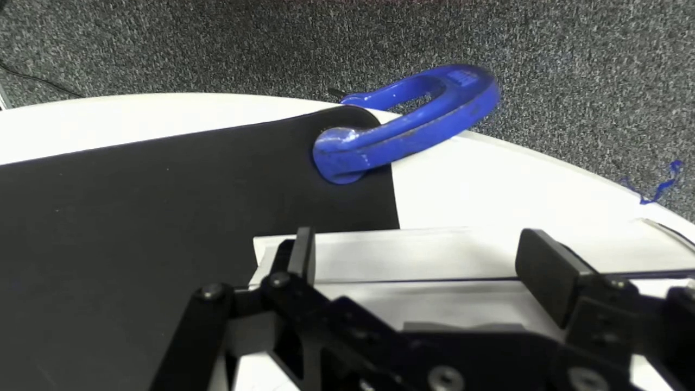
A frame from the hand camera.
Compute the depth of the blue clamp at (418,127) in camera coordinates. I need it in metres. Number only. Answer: 0.151
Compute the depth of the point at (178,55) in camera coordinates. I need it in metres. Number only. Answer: 0.876
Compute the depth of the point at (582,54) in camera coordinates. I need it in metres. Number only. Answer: 0.827
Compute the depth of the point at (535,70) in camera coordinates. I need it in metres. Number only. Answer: 0.846
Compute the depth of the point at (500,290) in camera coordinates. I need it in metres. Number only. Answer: 0.166
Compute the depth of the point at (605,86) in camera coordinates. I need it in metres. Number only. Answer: 0.852
